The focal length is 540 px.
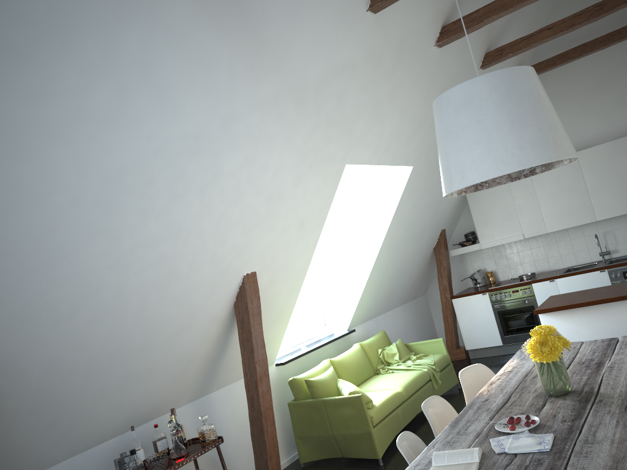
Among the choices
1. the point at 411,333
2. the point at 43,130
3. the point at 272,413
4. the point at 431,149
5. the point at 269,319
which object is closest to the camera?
the point at 43,130

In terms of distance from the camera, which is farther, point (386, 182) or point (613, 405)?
point (386, 182)

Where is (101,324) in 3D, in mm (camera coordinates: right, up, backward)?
(-1296, -544, -3316)

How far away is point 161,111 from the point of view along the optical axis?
2.95m

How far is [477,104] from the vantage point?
8.69 feet

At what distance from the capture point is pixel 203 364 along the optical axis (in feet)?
14.5

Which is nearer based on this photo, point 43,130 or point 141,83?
point 43,130

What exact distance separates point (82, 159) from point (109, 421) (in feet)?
6.70

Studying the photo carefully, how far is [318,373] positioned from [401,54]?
3.10 meters

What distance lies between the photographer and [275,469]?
438 centimetres

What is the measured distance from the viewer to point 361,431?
475 cm

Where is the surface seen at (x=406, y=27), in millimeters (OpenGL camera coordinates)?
(775, 1732, -4537)

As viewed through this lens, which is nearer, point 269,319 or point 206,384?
point 206,384

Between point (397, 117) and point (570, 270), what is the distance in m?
3.87

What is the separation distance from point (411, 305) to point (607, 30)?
450cm

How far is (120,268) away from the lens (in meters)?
3.23

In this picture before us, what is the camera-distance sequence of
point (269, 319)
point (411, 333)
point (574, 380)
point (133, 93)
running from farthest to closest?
point (411, 333)
point (269, 319)
point (574, 380)
point (133, 93)

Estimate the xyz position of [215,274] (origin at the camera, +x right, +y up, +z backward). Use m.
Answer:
(-0.72, -0.29, -4.00)

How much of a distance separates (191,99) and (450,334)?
5.90 metres

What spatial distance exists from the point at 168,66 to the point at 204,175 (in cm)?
78

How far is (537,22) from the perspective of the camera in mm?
6988

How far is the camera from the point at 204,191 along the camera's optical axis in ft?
11.5

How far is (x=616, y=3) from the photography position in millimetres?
5350
